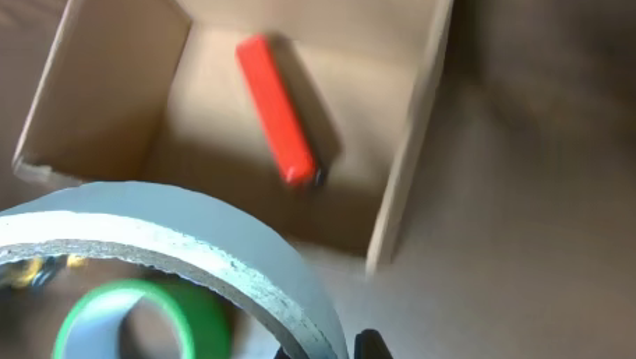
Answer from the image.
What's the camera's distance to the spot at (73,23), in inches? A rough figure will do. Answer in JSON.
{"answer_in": 10}
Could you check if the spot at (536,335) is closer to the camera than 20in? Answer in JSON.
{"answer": true}
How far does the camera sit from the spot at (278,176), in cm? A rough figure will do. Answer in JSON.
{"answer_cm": 31}
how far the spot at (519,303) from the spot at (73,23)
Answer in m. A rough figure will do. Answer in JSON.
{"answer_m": 0.29}
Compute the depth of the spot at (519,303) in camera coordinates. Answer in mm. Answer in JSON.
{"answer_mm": 262}
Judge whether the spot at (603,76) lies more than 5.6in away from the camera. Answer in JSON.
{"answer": true}
